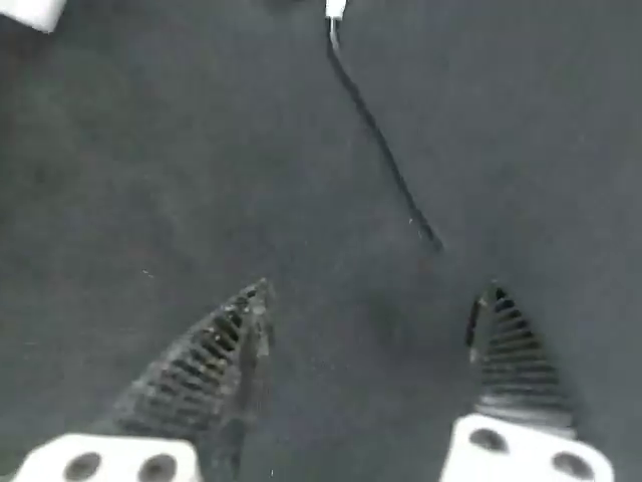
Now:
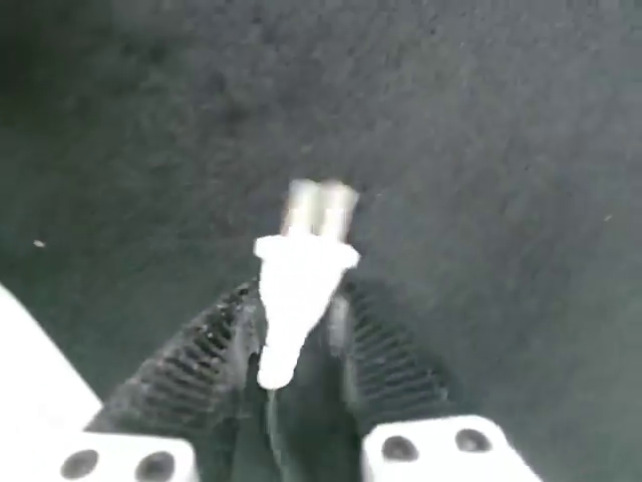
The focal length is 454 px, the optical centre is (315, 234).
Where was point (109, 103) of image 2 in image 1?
out of view
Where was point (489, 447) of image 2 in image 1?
on the gripper
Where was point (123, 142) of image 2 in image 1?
out of view
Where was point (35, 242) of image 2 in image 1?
out of view
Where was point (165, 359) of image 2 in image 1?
on the gripper
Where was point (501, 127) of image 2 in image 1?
out of view
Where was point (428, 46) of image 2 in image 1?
out of view
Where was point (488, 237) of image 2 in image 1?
out of view
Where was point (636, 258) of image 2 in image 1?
out of view
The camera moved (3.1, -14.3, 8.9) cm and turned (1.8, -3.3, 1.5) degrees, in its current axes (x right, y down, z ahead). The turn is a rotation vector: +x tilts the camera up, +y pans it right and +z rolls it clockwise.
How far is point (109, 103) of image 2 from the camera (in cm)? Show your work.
Match in image 1: out of view, so can't triangulate
Estimated depth ≈ 11.2 cm
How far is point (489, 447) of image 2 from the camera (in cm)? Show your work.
Match in image 1: it moves with the camera, so can't triangulate
Estimated depth ≈ 7.7 cm
